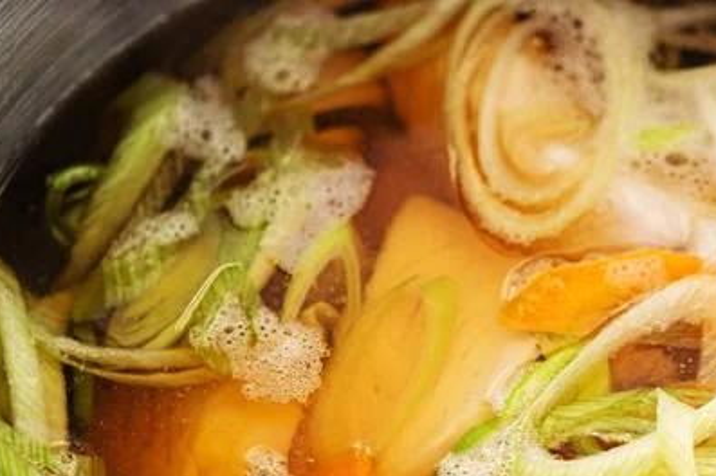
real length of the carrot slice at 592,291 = 34 mm
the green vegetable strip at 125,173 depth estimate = 280 mm
